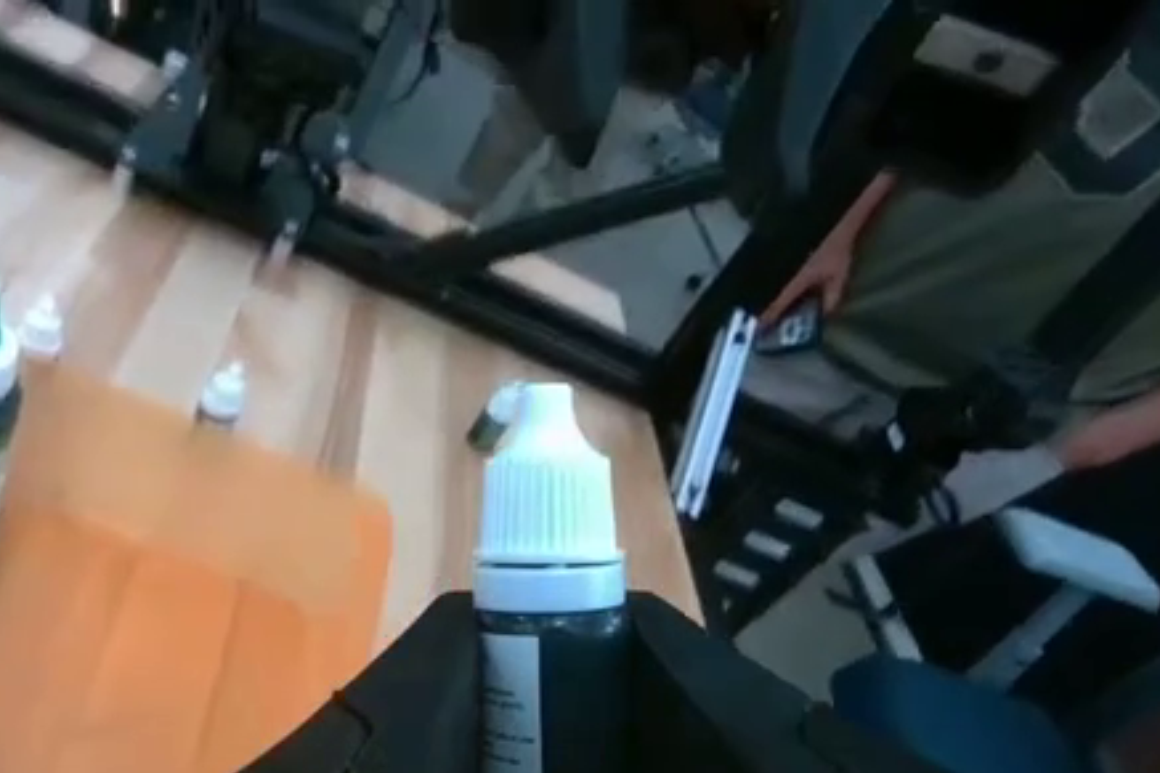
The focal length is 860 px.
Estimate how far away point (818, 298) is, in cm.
96.4
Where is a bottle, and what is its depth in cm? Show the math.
Pixel: (553, 561)
Edges: (476, 610), (625, 606)
Apparent size = √((625 - 476)² + (610 - 606)²) = 149 px
Actual size ≈ 1.7 cm
Distance = focal length × actual size / apparent size = 860 × 1.7 / 149 = 9.8 cm
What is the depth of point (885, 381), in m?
0.95
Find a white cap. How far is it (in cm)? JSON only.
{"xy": [226, 386], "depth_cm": 40.2}
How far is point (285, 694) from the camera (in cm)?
35.1
